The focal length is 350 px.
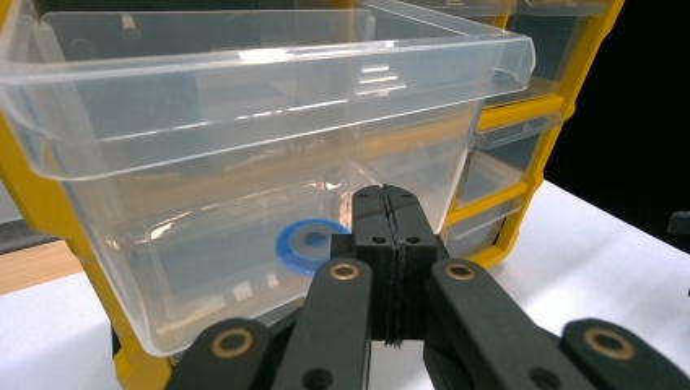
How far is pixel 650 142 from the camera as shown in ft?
2.929

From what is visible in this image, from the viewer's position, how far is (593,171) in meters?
1.017

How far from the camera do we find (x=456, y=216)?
325mm

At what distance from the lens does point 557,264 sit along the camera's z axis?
1.484 feet

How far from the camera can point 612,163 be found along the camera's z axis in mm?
970

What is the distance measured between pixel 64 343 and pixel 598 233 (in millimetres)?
657

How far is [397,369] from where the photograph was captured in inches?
12.61

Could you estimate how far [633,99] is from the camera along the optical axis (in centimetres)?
89.5

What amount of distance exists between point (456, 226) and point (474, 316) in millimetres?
282

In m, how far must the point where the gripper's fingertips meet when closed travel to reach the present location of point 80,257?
0.128

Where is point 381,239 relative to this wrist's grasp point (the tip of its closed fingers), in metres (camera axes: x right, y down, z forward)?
(-0.001, 0.003, -0.027)

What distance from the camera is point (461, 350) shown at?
0.202 feet

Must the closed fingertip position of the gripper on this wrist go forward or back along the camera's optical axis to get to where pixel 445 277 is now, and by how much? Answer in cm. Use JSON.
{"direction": "back", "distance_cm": 4.1}

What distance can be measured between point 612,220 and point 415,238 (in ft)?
1.980

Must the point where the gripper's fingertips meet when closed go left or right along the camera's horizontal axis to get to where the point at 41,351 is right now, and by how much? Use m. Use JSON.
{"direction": "left", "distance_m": 0.275}

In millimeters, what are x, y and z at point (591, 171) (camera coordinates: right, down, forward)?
(716, -70, 1022)

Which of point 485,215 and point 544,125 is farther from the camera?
point 485,215

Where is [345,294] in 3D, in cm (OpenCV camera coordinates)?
(0.0, 1.9, 6.7)

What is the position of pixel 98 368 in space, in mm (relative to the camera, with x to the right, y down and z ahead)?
(-212, 148, 301)

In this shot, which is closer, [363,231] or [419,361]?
[363,231]

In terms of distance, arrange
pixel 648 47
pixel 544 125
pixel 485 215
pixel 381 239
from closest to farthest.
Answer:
pixel 381 239
pixel 544 125
pixel 485 215
pixel 648 47

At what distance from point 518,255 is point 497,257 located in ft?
0.194

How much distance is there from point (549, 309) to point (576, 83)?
0.240 m

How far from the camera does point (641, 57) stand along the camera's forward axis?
0.856m

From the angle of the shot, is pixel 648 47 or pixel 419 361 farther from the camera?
pixel 648 47

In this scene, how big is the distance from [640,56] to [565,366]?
1.124 meters

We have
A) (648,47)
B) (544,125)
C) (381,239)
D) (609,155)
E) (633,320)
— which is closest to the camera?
(381,239)
